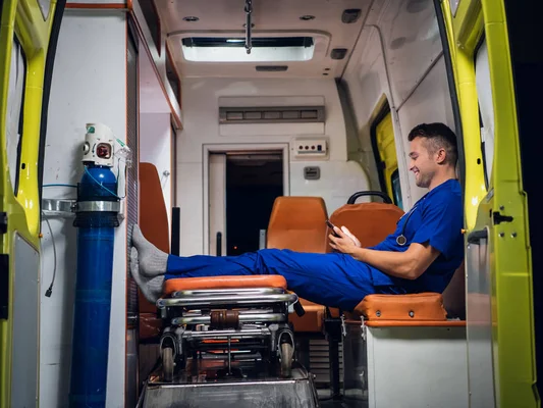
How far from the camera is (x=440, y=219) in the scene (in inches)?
142

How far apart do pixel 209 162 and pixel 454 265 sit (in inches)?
152

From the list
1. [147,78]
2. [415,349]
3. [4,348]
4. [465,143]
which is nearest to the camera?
[4,348]

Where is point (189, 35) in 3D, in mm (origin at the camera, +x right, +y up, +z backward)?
(-766, 1584, -6171)

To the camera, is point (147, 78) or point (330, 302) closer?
point (330, 302)

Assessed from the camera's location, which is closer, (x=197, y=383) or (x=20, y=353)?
(x=20, y=353)

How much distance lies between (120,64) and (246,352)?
1820 millimetres

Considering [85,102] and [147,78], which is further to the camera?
[147,78]

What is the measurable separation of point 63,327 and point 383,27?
3.74 metres

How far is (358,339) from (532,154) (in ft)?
5.93

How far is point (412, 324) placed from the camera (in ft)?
11.0

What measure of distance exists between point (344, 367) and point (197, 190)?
337 centimetres

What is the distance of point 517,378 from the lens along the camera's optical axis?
2.04 m

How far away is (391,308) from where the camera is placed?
339 centimetres

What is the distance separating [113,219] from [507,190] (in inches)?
86.1

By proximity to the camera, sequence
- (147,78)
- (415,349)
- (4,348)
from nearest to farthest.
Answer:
1. (4,348)
2. (415,349)
3. (147,78)

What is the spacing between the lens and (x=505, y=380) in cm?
206

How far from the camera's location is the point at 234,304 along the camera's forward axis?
131 inches

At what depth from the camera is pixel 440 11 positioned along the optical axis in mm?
2781

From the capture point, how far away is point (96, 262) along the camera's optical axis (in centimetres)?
350

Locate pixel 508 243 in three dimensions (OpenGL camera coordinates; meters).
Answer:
(0.74, -0.12, -2.07)

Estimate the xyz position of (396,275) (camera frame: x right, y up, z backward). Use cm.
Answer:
(71, -41, -376)

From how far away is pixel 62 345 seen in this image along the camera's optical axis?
11.9 feet
